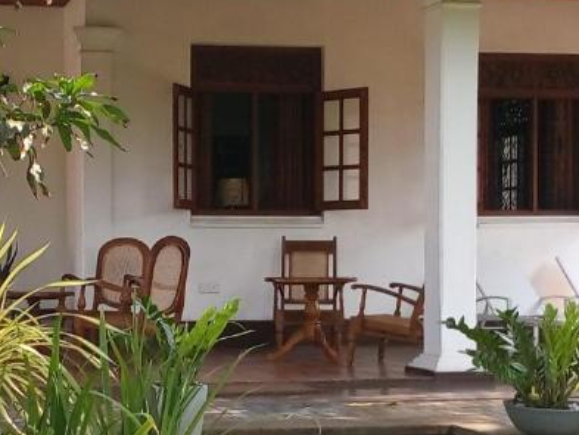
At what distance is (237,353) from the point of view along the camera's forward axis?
351 inches

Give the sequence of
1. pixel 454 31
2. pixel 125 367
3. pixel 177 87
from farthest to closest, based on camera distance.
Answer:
pixel 177 87 → pixel 454 31 → pixel 125 367

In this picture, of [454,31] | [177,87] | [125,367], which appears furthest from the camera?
[177,87]

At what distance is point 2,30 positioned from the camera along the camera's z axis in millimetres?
4053

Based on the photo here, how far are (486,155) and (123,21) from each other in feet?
11.0

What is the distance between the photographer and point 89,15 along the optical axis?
8625mm

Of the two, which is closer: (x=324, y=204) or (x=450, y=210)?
(x=450, y=210)

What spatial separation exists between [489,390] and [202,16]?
12.8ft

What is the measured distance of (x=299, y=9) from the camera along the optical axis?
951cm

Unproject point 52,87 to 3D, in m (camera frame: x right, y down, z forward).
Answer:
(-0.79, -0.44, 3.85)

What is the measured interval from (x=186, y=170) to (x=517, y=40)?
3.05 meters

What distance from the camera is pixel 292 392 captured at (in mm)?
6651

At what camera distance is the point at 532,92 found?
1021 cm

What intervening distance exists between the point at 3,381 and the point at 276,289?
416 cm

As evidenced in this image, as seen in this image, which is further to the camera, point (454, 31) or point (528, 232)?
point (528, 232)

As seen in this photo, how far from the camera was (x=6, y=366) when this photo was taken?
4.60 meters

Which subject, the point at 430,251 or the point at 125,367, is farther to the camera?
the point at 430,251

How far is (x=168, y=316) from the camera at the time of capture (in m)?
5.05

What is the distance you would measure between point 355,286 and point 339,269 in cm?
124

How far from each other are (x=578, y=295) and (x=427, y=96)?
3310mm

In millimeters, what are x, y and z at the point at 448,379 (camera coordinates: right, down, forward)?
(944, 976, 7175)

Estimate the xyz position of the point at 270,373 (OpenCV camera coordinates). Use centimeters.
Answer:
(-12, 97, 727)

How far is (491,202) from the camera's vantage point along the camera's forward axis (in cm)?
1027
